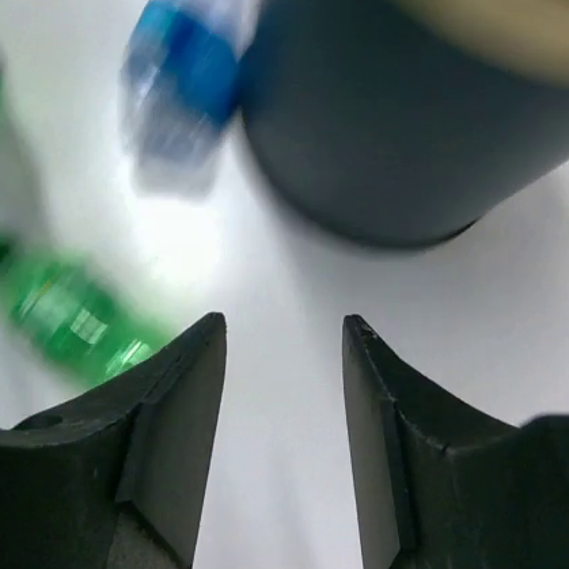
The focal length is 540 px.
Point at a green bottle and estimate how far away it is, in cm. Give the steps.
Position in the image: (48, 295)
Edges: (28, 337), (84, 269)
Span in the image = sqrt((84 - 28)^2 + (337 - 269)^2) = 88 px
Real span: about 5.2 cm
Depth = focal length * real span / span in the image = 540 * 5.2 / 88 = 31.9 cm
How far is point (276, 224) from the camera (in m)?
0.400
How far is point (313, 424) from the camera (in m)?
0.372
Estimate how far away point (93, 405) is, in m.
0.084
